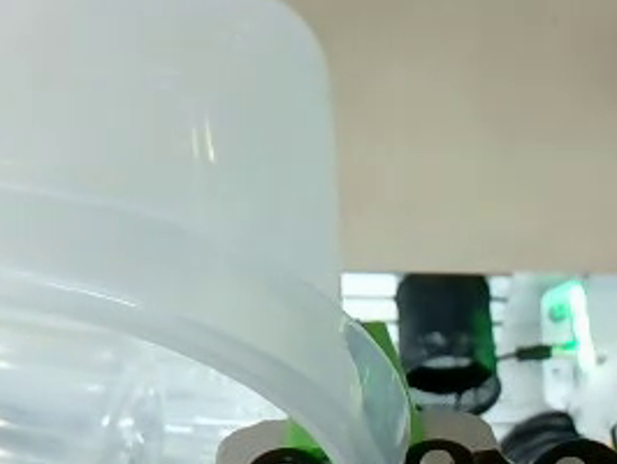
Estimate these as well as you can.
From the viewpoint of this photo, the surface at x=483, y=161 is 41.6 centimetres away.
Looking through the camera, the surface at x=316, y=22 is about 36.9 centimetres away.
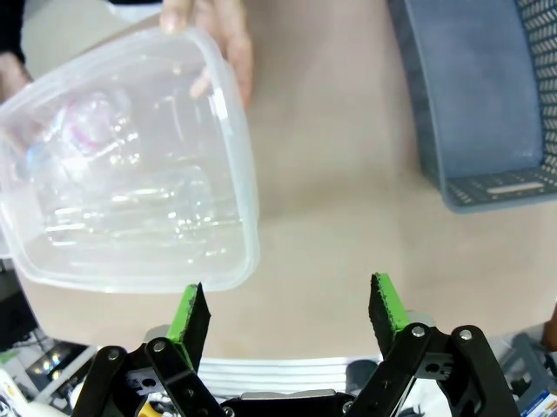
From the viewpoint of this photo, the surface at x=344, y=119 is 38.7 centimetres away.
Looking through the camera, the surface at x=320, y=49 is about 36.6 centimetres away.
